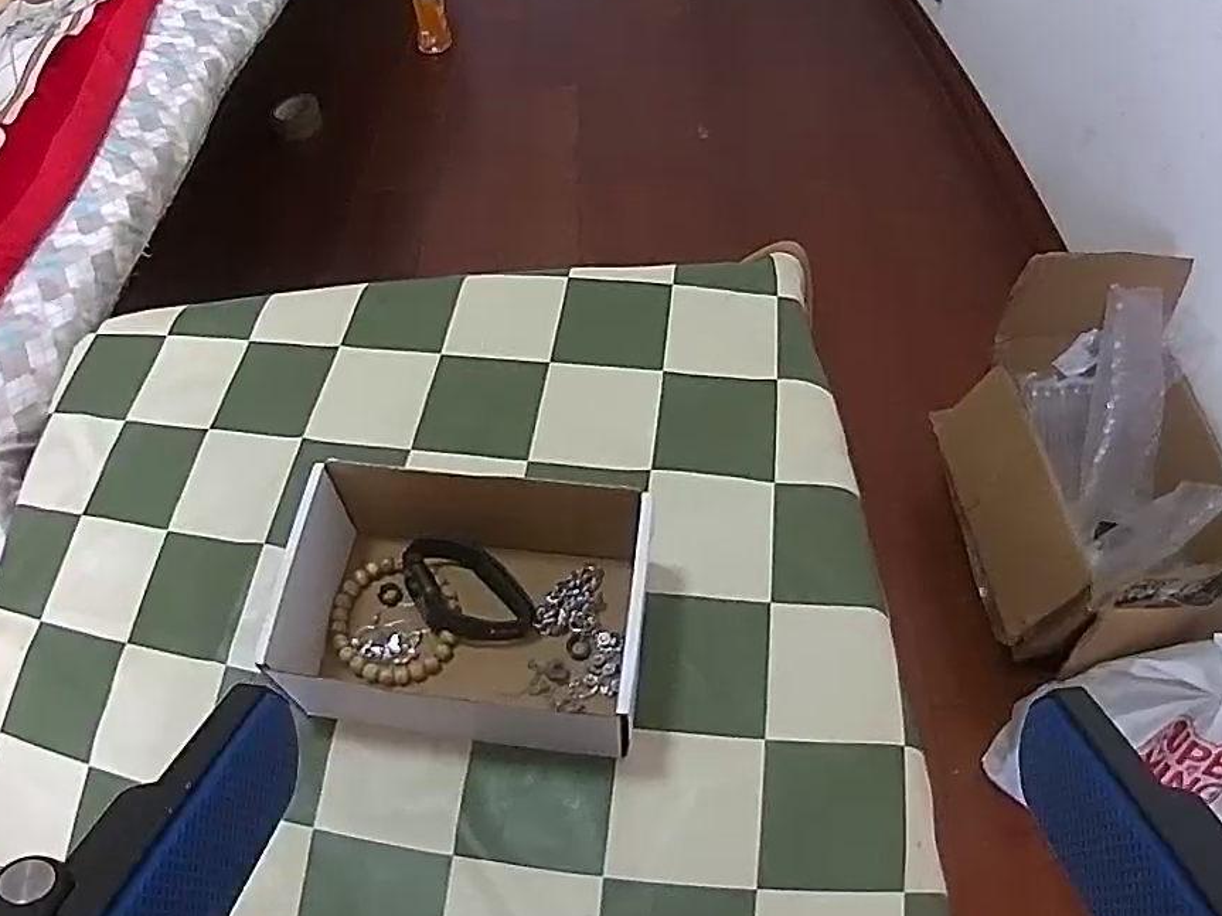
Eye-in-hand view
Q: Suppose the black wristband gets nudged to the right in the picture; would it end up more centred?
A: yes
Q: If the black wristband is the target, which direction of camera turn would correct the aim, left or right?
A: left
